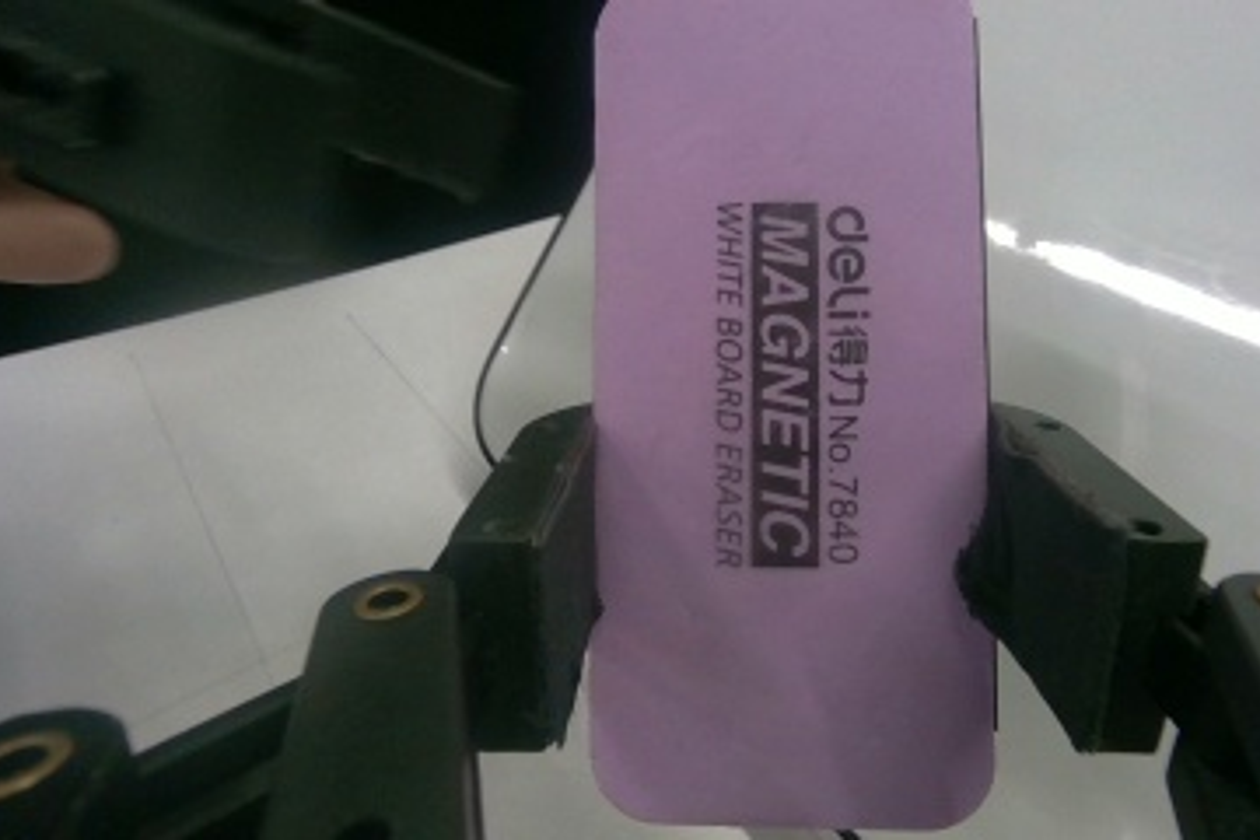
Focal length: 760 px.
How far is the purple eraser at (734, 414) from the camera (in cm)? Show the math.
Real size ≈ 4.6 cm
Edge pixels: (596, 414), (985, 414)
Size in pixels = 985 − 596 = 389 px
Distance from the camera = focal length × real size ÷ size in pixels = 760 × 4.6 ÷ 389 = 9.0 cm
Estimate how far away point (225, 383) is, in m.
0.349
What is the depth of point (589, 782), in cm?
19.8
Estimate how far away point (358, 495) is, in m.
0.290
